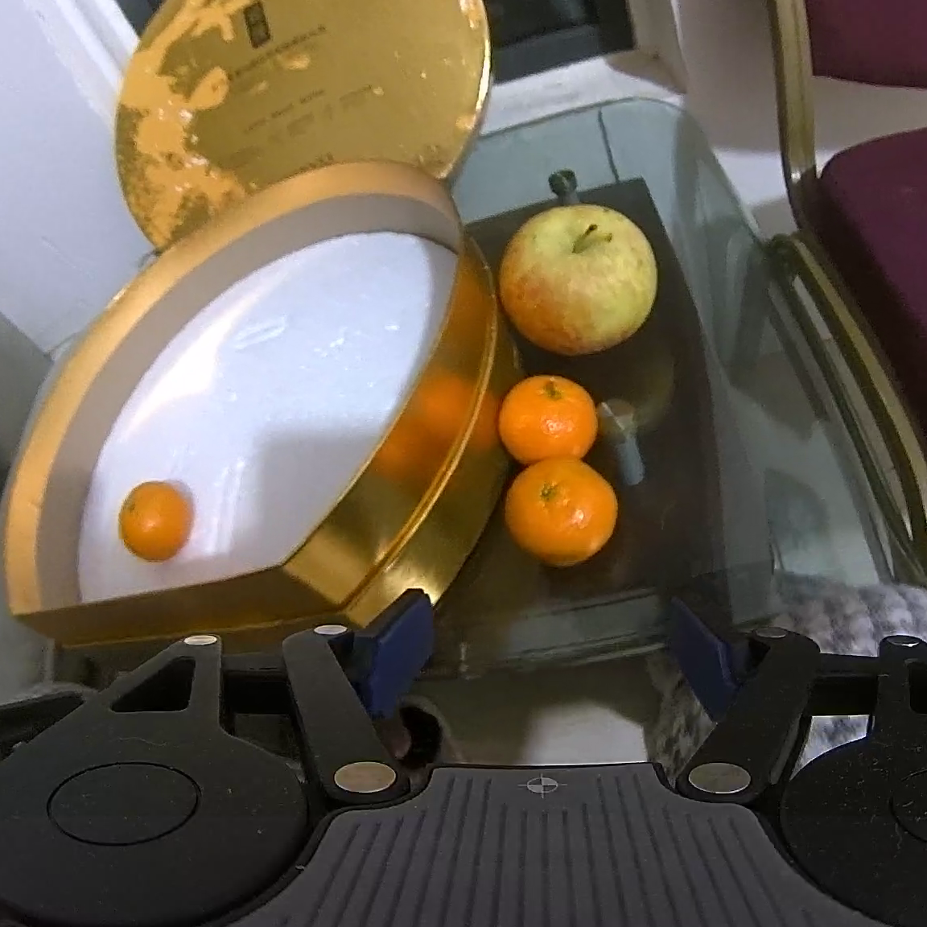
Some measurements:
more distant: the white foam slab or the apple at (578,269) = The white foam slab.
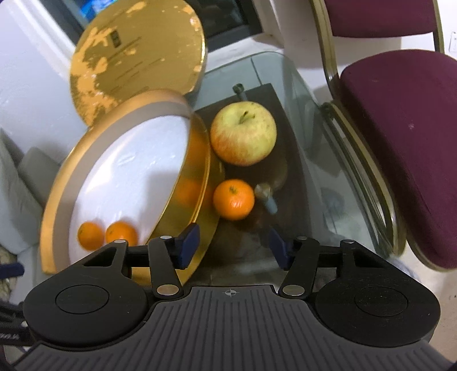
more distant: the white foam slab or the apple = The white foam slab.
